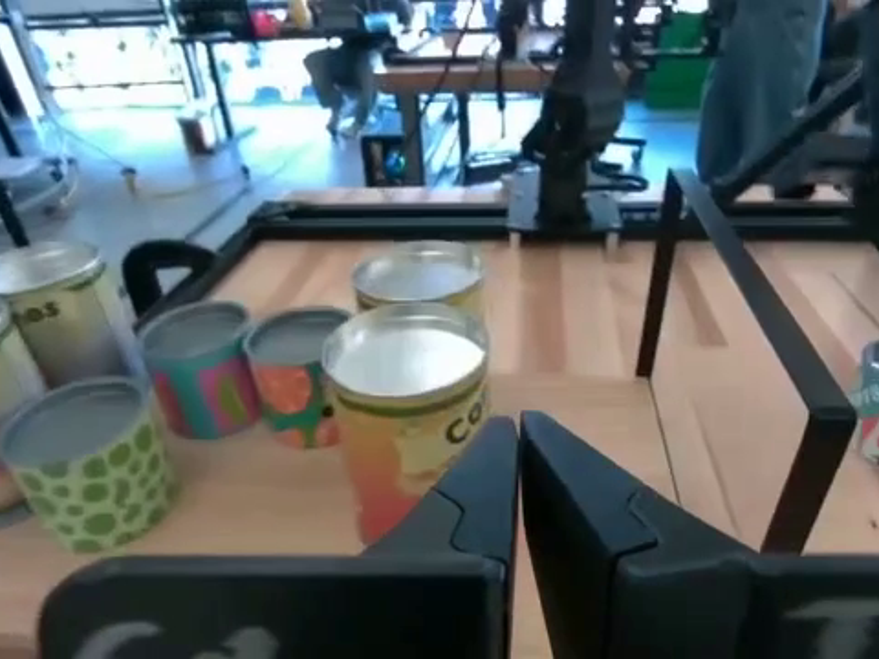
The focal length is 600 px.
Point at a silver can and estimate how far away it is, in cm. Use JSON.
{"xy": [52, 277], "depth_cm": 31.5}
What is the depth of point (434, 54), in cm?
199.3
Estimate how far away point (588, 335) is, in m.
0.501
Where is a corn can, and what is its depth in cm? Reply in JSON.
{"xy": [429, 271], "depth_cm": 30.0}
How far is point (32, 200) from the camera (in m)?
3.170
